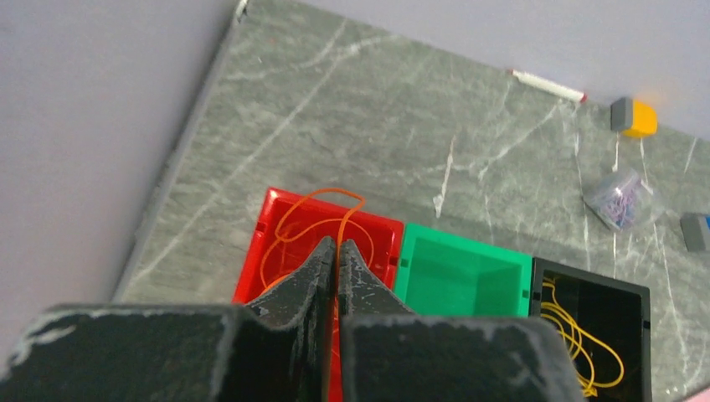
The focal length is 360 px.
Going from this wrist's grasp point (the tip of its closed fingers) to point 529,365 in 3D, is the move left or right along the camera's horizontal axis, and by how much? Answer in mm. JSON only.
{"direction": "right", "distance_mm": 21}

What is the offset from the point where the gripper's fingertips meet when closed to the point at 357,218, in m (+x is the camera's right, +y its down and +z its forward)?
(0.009, -0.005, 0.156)

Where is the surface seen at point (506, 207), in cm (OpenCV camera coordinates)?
(17.8, 0.5, 42.1)

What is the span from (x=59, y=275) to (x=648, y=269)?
0.60 meters

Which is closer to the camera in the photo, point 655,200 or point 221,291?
point 221,291

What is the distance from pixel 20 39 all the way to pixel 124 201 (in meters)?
0.17

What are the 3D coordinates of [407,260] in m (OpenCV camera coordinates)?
(0.044, 0.047, 0.302)

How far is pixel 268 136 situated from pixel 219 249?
13.1cm

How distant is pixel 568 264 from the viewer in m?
0.42

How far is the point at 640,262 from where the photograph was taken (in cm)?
43.3

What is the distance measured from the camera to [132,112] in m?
0.31

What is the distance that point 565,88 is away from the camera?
0.47m

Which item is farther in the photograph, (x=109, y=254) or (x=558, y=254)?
(x=558, y=254)

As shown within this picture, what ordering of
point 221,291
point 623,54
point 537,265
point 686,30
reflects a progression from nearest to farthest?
point 537,265 < point 221,291 < point 686,30 < point 623,54

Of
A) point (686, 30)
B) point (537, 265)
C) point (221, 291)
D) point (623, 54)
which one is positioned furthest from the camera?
point (623, 54)

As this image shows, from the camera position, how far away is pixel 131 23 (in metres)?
0.27

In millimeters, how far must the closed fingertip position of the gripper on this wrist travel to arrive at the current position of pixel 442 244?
185

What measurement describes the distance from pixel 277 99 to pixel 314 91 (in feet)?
0.14

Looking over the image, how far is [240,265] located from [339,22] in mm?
317

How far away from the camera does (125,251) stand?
0.35 metres

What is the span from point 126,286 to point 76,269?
5.8 centimetres

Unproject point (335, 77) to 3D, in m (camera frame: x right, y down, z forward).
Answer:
(-0.022, -0.149, 0.428)

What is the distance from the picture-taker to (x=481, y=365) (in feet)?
0.10

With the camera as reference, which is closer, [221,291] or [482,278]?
[221,291]

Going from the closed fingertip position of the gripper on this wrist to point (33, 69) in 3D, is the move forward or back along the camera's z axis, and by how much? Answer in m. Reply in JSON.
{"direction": "forward", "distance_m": 0.050}

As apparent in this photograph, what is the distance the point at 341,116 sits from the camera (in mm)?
416

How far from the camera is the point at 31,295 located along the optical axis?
24.2 centimetres
